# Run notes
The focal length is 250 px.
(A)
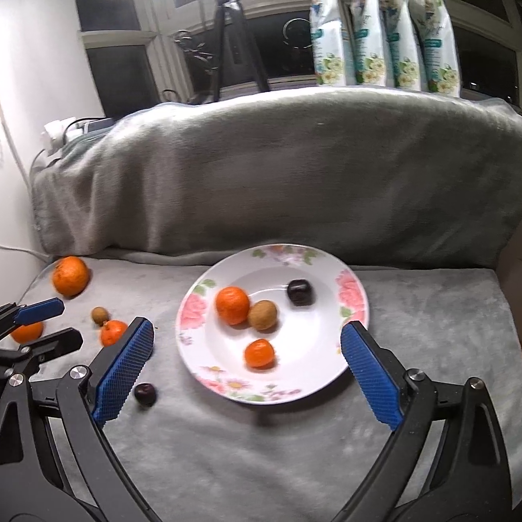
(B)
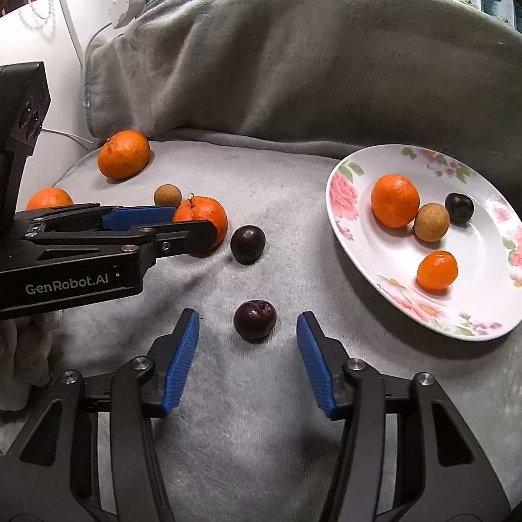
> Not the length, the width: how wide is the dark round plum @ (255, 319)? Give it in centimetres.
2.1 cm
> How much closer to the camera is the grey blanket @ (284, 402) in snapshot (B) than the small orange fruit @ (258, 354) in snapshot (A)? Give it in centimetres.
8.9 cm
